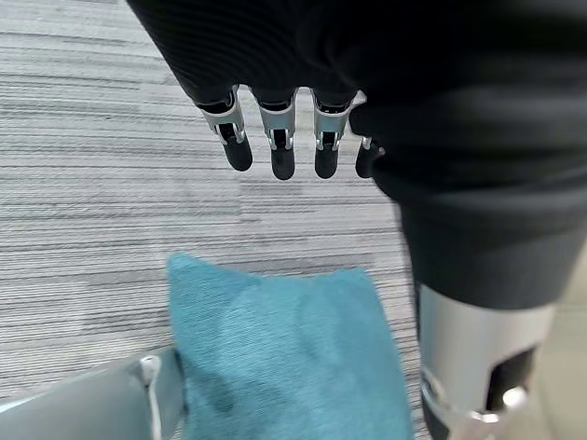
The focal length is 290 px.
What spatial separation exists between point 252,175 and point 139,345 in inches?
13.22

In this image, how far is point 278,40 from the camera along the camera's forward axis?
0.073m

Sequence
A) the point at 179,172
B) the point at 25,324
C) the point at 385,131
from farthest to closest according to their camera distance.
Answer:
the point at 179,172 > the point at 25,324 > the point at 385,131

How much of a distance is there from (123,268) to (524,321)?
0.513 meters

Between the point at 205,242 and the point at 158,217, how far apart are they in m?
0.087

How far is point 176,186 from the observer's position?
1.710 feet

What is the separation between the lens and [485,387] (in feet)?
0.213

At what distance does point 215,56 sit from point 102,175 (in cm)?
51.4

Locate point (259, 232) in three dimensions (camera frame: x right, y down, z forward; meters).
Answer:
(-0.061, 0.023, 0.526)

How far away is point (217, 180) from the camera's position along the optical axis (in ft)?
1.774

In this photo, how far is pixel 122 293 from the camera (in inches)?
17.64

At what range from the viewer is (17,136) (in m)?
0.482

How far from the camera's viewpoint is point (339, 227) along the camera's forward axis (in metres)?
0.560

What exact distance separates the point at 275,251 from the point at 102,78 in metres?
0.443

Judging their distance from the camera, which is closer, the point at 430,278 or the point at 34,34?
the point at 430,278

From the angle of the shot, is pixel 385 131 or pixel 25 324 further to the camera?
pixel 25 324

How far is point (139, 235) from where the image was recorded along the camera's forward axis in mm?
482

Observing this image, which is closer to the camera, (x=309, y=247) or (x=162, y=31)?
(x=162, y=31)

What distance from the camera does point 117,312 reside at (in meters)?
0.438

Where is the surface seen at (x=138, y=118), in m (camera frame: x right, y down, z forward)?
(-0.279, -0.181, 0.545)

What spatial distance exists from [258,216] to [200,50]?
45.8 cm

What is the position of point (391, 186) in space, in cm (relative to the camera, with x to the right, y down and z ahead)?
(2.1, -0.7, 6.4)

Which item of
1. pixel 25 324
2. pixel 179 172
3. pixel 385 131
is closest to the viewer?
pixel 385 131
